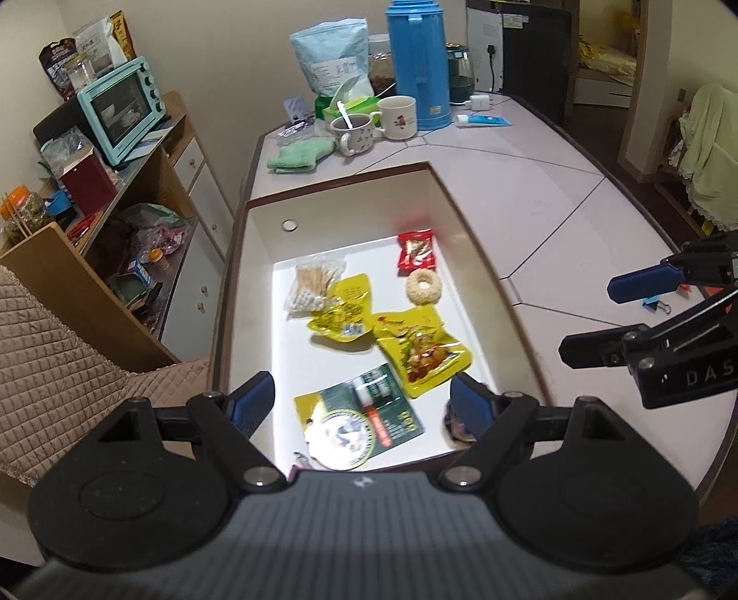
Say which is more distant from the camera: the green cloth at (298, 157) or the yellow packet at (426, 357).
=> the green cloth
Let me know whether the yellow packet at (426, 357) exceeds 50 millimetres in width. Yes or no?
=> yes
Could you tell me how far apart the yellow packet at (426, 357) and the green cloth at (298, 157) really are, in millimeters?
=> 513 millimetres
